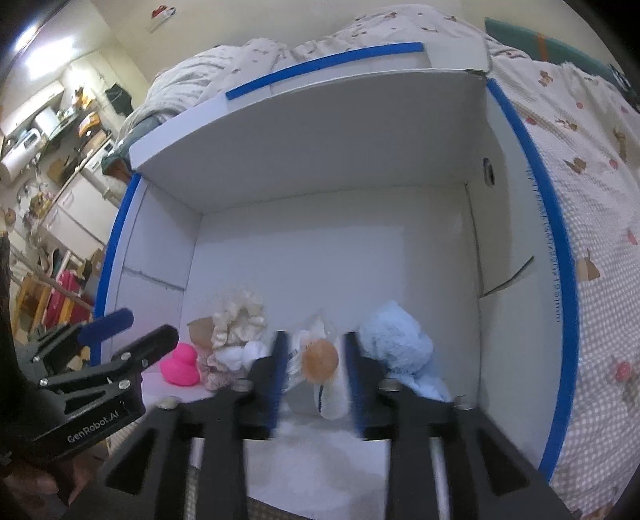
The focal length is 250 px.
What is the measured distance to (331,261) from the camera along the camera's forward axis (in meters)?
0.22

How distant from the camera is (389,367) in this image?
0.15 metres

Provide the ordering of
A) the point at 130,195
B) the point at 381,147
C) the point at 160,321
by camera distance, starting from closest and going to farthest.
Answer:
the point at 381,147 < the point at 130,195 < the point at 160,321

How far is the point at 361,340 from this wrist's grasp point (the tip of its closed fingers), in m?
0.04

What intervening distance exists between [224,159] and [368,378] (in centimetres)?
21.5

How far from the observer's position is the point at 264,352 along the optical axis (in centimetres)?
19.6

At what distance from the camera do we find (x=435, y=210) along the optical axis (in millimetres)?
197

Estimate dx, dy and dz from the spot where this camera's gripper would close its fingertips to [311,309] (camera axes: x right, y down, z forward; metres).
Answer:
(-0.007, -0.008, 0.085)

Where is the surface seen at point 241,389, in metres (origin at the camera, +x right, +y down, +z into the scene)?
(-0.027, 0.039, 0.076)

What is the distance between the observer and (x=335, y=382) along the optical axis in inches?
6.06

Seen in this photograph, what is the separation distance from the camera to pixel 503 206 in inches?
4.72

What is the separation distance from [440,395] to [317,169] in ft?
0.68

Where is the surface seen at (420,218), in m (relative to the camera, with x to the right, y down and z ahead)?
(0.091, -0.053, 0.202)

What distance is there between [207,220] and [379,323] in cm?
26.6

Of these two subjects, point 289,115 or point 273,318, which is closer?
point 289,115

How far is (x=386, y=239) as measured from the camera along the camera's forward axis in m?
0.21

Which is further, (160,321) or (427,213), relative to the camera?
(160,321)

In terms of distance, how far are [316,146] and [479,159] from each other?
135 millimetres

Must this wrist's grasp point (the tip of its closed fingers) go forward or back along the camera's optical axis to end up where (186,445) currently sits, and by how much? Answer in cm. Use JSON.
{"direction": "back", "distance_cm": 7.3}

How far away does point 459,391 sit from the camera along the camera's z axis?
152 mm

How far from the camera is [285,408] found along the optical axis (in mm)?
176

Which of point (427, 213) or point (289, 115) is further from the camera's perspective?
point (427, 213)

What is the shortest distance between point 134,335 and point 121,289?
51mm

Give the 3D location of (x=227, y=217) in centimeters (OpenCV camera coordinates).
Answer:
(-11.4, -7.5, 28.8)

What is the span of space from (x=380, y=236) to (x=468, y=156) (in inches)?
4.26

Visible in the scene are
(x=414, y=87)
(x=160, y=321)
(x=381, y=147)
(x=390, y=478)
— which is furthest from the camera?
(x=160, y=321)

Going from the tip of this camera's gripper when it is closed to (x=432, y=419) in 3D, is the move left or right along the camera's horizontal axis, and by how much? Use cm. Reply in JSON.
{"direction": "right", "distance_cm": 3.4}
